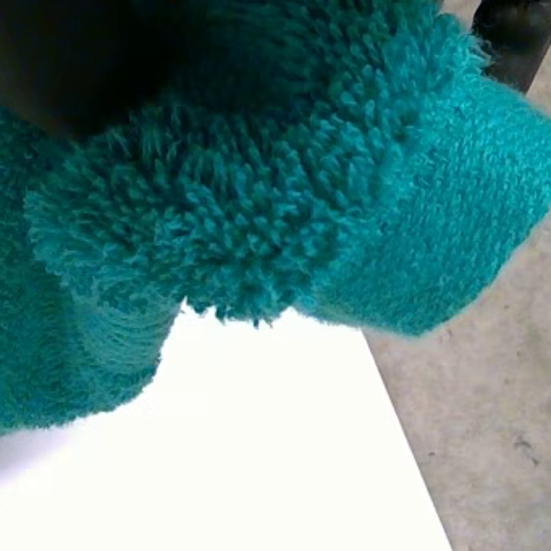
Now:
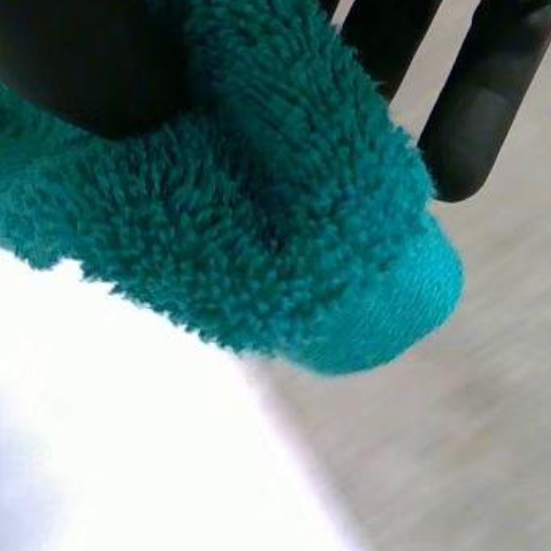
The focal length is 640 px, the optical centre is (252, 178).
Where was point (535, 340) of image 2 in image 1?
out of view
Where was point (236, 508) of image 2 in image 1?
[387, 438]
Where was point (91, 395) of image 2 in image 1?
[294, 333]
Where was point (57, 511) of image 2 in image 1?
[273, 419]
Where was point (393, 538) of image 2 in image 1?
[515, 494]
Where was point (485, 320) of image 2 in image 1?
out of view
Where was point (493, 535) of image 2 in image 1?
out of view
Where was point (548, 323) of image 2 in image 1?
out of view
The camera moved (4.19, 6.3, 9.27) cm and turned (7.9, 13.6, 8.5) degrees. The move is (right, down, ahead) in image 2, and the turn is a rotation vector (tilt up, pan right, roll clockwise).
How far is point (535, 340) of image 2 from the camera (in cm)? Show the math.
Same point in image 1: out of view, so can't triangulate
Depth ≈ 50.7 cm
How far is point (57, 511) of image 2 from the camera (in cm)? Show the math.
Same point in image 1: (273, 419)
Lens distortion: small
Corrected for the turn = (273, 419) rotated by (-7.9, -13.6, -8.5) degrees = (162, 536)
Disparity in x = 162 - 57 = 105 px
Pixels from centre = 162 - 252 = -90 px
Depth = (focal length · move right - pixels from centre · move ahead) / disparity = (640 · 4.19 - (-90) · 9.27) / 105 = (2681.6 - (-834.3)) / 105 = 3515.9 / 105 = 33.5 cm
